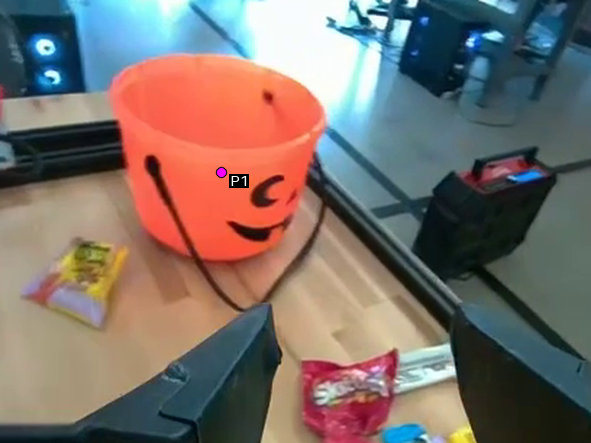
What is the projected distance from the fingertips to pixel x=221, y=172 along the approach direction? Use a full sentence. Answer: The approach-axis offset between the TCP and pixel x=221, y=172 is 23.9 centimeters.
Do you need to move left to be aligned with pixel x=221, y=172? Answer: yes
